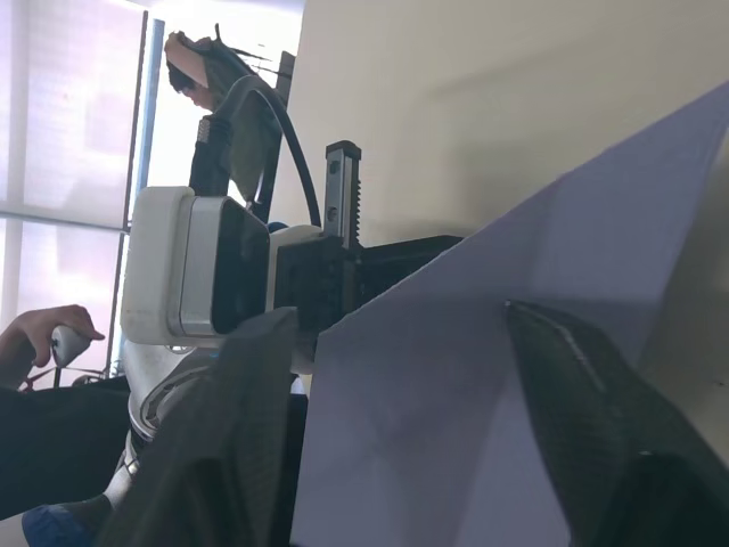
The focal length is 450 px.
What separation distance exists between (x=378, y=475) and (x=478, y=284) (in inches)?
2.24

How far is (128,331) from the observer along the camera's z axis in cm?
11.8

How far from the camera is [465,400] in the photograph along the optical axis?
0.331 ft

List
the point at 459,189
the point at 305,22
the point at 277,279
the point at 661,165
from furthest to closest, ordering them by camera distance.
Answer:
the point at 305,22 → the point at 459,189 → the point at 277,279 → the point at 661,165

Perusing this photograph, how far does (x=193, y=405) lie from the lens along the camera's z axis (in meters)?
0.064

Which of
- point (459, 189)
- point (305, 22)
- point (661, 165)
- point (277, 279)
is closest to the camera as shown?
point (661, 165)

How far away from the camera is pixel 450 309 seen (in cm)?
10.0

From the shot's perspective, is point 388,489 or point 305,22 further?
point 305,22

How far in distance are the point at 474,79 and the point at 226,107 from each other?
5.04 inches

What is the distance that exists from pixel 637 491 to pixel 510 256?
0.049m

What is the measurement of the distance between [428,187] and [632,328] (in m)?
0.162

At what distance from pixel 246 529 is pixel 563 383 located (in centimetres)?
5.2

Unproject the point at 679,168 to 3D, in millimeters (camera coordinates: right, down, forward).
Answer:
(63, -20, 87)

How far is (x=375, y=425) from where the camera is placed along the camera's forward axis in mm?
114

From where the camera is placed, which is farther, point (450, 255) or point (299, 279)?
point (299, 279)

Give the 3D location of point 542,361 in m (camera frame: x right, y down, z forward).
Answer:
(0.031, 0.016, 0.077)

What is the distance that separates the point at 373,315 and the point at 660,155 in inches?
2.81

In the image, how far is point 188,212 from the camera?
12.2 cm

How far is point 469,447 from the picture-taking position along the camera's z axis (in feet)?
0.336

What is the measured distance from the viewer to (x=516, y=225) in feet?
0.308

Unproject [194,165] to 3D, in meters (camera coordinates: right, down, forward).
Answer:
(-0.052, -0.032, 0.134)

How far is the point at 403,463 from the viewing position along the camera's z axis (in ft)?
0.360

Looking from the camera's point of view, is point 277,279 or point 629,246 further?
point 277,279
